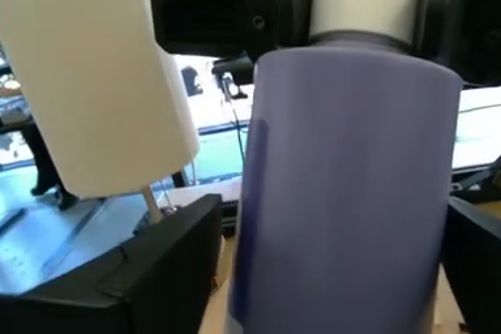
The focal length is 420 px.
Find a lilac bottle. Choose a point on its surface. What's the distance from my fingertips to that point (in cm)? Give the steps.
Where the fingertips would meet: at (327, 213), depth: about 11.0 cm
Lilac bottle: at (346, 188), depth: about 8.6 cm
Forward = object depth - fingertip depth = 8.6 - 11.0 = -2.4 cm
Right of the fingertips: about 0.2 cm
Down from the fingertips: about -0.9 cm
Total distance = sqrt(forward^2 + right^2 + down^2) = sqrt((-2.4)^2 + 0.2^2 + (-0.9)^2) = 2.6 cm
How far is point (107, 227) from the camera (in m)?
2.39
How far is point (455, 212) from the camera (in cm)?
9.5
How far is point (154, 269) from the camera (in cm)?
6.6
